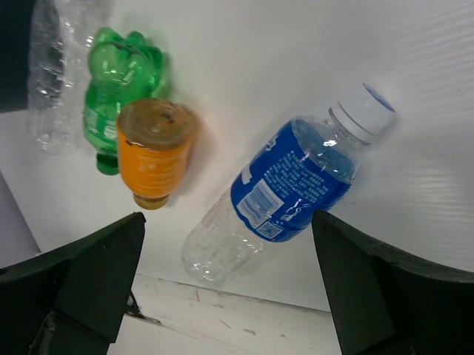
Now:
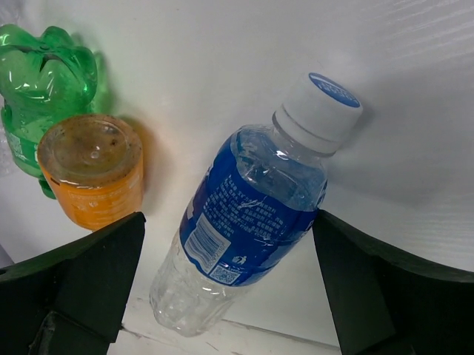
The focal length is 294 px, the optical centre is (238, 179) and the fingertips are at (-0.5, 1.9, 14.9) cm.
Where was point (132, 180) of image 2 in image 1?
[184, 152]
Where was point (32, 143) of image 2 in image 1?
[106, 118]
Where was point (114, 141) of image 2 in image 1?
[172, 120]
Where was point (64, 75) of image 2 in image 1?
[140, 67]
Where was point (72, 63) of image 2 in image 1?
[147, 58]
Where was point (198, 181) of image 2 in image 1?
[246, 160]
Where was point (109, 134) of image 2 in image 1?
[169, 114]
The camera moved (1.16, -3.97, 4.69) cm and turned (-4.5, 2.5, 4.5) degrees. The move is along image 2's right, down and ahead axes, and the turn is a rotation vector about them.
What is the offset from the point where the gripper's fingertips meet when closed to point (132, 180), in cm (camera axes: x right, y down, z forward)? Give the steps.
In image 1: (184, 152)
Lens distortion: small
Without the rotation = (184, 152) rotated by (4.5, -2.5, -4.5) degrees = (167, 133)
Parallax in y = 133 − 180 = -47 px
Pixels from centre = 133 − 179 = -46 px
Depth = (focal length × move down − pixels from centre × move ahead) / parallax = (294 × (-3.97) − (-46) × 4.69) / (-47) = (-1167.18 − (-215.74)) / (-47) = -951.44 / (-47) = 20.2 cm
Right of the camera = (x − centre x) × depth / focal length = (132 − 238) × 20.2 / 294 = -7.3 cm
Down from the camera = (y − centre y) × depth / focal length = (180 − 179) × 20.2 / 294 = 0.1 cm
Offset = (right, down, depth) − fingertips = (-7.3, 0.1, 20.2) − (-0.5, 1.9, 14.9) = (-6.8, -1.8, 5.3) cm
Would the fingertips close on that exact spot? no
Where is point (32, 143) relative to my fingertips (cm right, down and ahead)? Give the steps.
In image 1: (106, 118)
Lens distortion: small
Without the rotation = (106, 118) rotated by (4.5, -2.5, -4.5) degrees = (82, 103)
Parallax in x = 82 − 32 = 50 px
Pixels from centre = 82 − 238 = -156 px
Depth = (focal length × move right − pixels from centre × move ahead) / parallax = (294 × 1.16 − (-156) × 4.69) / 50 = (341.04 − (-731.64)) / 50 = 1072.68 / 50 = 21.5 cm
Right of the camera ≈ -15.3 cm
Down from the camera ≈ -2.7 cm
Offset = (right, down, depth) − fingertips = (-15.3, -2.7, 21.5) − (-0.5, 1.9, 14.9) = (-14.8, -4.6, 6.6) cm
Would the fingertips close on that exact spot? no
